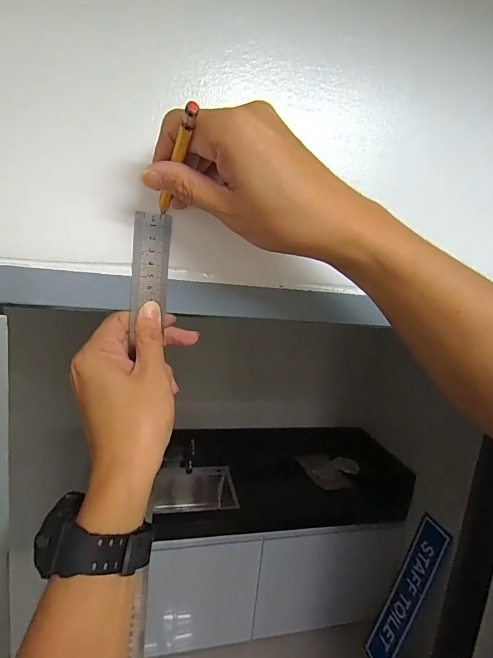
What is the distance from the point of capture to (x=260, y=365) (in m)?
2.613

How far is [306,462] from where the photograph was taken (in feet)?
8.259

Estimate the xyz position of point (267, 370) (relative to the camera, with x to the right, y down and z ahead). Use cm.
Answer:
(15.0, 29.8, 261.0)

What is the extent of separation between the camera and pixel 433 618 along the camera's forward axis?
6.243 ft

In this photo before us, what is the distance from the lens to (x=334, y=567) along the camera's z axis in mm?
2168

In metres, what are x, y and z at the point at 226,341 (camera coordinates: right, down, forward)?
(-0.144, 0.091, 2.663)

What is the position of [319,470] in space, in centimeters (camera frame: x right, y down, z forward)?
(49.5, 96.0, 246.3)

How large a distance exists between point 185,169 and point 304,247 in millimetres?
90

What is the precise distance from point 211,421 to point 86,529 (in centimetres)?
256.8

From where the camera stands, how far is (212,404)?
2.718 metres

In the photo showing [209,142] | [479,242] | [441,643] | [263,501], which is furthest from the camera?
[263,501]

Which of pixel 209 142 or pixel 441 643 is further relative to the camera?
pixel 441 643

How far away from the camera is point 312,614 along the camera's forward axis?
209.8 cm

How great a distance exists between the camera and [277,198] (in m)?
0.210

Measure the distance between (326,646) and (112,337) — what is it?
2.595 meters

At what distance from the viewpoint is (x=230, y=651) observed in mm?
2106

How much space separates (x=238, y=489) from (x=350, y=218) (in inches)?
109.72

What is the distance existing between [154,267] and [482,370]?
0.247 metres

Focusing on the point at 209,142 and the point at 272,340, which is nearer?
the point at 209,142

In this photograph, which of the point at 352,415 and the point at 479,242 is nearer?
the point at 479,242

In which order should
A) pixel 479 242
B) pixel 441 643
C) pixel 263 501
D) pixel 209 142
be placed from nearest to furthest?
pixel 209 142
pixel 479 242
pixel 441 643
pixel 263 501

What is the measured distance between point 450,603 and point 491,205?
7.140 ft

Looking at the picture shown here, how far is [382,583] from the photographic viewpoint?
6.896 ft
